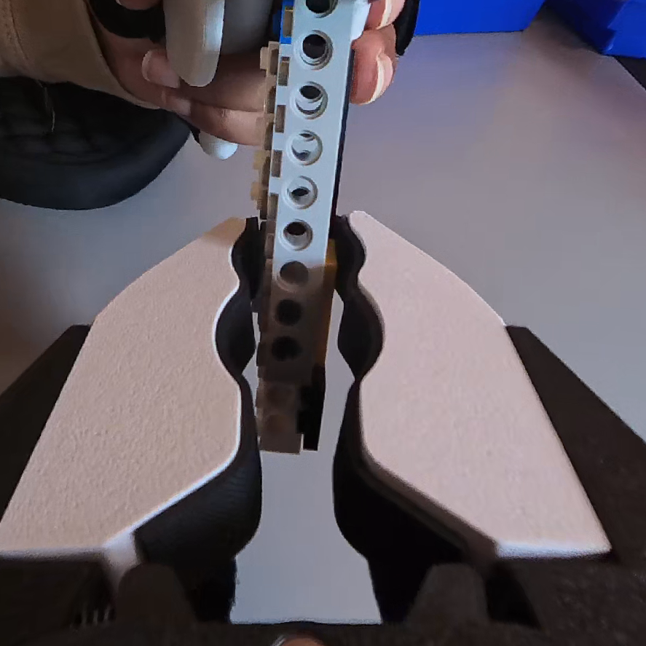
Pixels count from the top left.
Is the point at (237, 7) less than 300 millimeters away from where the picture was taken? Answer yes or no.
Yes.
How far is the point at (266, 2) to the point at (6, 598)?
About 171 millimeters.
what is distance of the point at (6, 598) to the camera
About 61 millimeters.
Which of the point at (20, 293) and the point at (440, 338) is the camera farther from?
The point at (20, 293).
